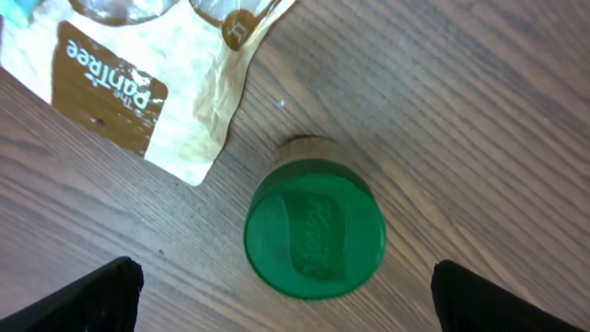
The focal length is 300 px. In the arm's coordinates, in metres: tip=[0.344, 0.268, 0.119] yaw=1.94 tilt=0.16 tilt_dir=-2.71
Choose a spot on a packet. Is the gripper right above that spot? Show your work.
Packet: pixel (134, 64)
Going straight down, the gripper lands at: (293, 218)
Gap right in the image ≈ -0.094 m
Gap up in the image ≈ 0.068 m
Image right, in the arm's axes = (cos(yaw), sin(yaw)) = (cos(1.94), sin(1.94)) = (-0.361, 0.933)
Image up, in the arm's axes = (-sin(yaw), cos(yaw)) = (-0.933, -0.361)
Move = gap right × image right + gap up × image up = -0.094 × (-0.361, 0.933) + 0.068 × (-0.933, -0.361) = (-0.030, -0.112) m
Goal = tip + move = (0.344, 0.268) + (-0.030, -0.112) = (0.314, 0.156) m
Distance to move = √((-0.030)² + (-0.112)²) = 0.116 m
Lined up (within 0.02 m)? 0.116 ≥ 0.02, so no
